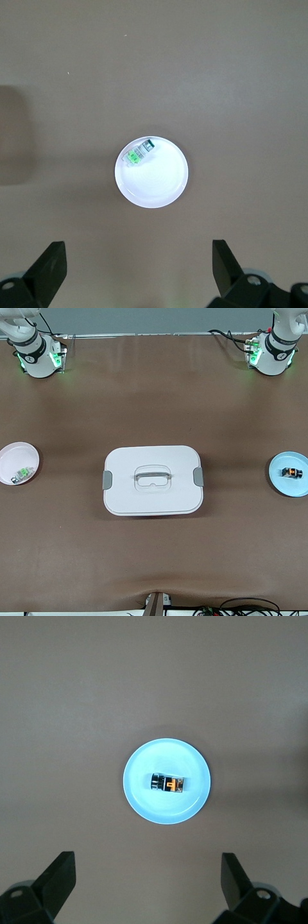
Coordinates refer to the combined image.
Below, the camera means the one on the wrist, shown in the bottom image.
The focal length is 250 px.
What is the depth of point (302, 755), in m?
0.521
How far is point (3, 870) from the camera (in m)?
0.602
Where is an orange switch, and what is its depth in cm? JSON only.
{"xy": [168, 783], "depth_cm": 51.1}
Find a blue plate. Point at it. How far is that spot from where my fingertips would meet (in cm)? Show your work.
Where the fingertips would meet: at (148, 866), depth ≈ 16.4 cm
Blue plate: at (149, 802), depth ≈ 55.4 cm
Ahead = object depth − fingertip depth = 55.4 − 16.4 = 39.0 cm
Right of the fingertips ≈ -2.2 cm
Down from the fingertips ≈ 0.4 cm
Total distance = √(ahead² + right² + down²) = √(39.0² + (-2.2)² + 0.4²) = 39.1 cm
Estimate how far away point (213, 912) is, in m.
0.585
